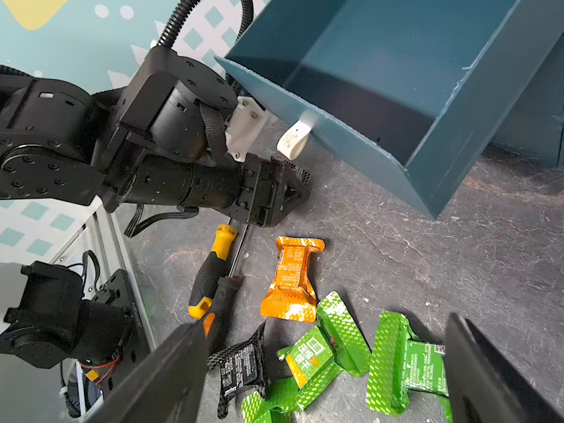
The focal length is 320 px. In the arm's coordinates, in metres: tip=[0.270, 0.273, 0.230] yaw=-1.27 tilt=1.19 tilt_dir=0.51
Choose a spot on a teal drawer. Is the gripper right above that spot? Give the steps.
Teal drawer: at (514, 50)
Going straight down, the gripper lands at: (453, 408)
Gap right in the image ~ 0.088 m
Gap up in the image ~ 0.111 m
Image right, in the arm's axes = (cos(yaw), sin(yaw)) = (cos(-1.27), sin(-1.27)) = (0.296, -0.955)
Image up, in the arm's axes = (-sin(yaw), cos(yaw)) = (0.955, 0.296)
Move = gap right * image right + gap up * image up = 0.088 * (0.296, -0.955) + 0.111 * (0.955, 0.296) = (0.132, -0.051) m
Target = tip + move = (0.270, 0.273) + (0.132, -0.051) = (0.402, 0.222) m
Distance to move = sqrt(0.132**2 + (-0.051)**2) = 0.142 m
Lined up (within 0.02 m)? 0.142 >= 0.02, so no
